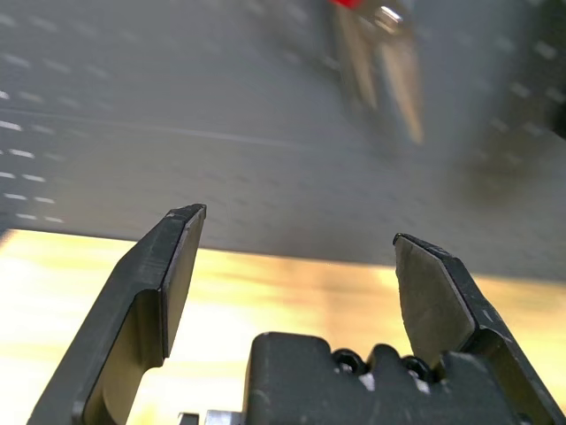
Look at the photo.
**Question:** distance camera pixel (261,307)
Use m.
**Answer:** 0.29

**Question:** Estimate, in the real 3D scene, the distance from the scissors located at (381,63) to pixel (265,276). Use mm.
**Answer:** 191

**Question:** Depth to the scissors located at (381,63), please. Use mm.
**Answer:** 207

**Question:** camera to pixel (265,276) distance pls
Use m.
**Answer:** 0.31

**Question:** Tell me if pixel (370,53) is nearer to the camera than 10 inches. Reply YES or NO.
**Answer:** YES

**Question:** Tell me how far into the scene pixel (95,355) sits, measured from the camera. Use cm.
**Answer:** 6

